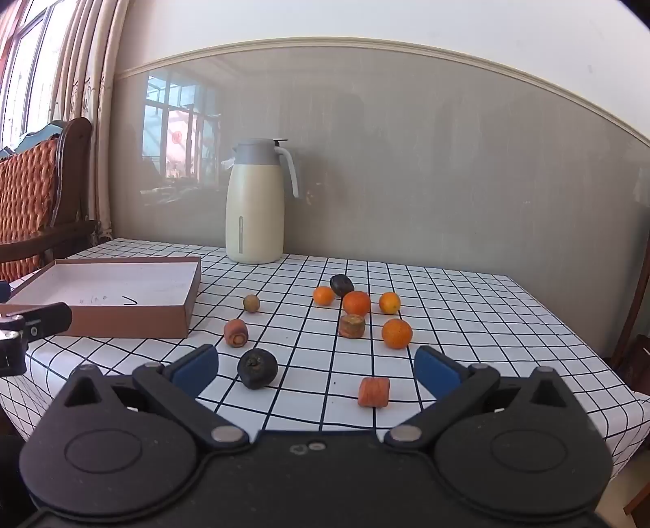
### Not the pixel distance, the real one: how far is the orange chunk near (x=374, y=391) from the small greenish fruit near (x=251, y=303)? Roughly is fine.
Approx. 24 centimeters.

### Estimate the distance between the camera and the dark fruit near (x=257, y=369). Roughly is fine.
Approx. 28 centimeters.

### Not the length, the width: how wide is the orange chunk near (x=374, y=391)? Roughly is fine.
Approx. 3 centimeters.

